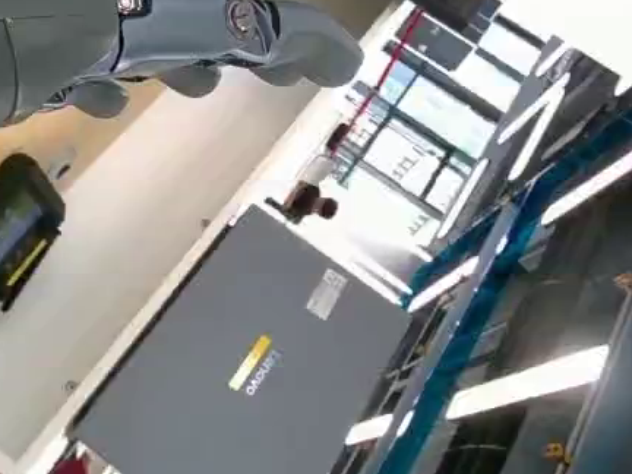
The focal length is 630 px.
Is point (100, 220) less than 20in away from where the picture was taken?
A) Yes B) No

B

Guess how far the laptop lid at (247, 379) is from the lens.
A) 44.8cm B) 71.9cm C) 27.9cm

B

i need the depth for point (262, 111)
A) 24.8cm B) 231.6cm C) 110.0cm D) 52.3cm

C

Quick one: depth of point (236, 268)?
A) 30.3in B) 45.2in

A

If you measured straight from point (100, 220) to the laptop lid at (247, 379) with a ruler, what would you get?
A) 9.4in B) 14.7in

B

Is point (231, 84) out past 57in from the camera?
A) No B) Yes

A

